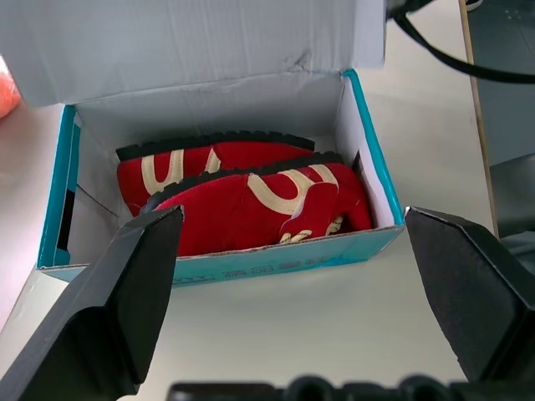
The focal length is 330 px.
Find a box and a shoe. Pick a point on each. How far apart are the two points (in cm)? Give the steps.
Box: at (144, 71), depth ≈ 22.8 cm
Shoe: at (149, 166), depth ≈ 24.8 cm
Gap across the image ≈ 6.4 cm
Depth gap = 24.8 - 22.8 = 2.0 cm
Straight-line distance = √(gap across the image² + depth gap²) = √(6.4² + 2.0²) = 6.7 cm
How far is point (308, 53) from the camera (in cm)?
22.9
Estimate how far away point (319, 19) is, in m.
0.214
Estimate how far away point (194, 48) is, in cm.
22.2
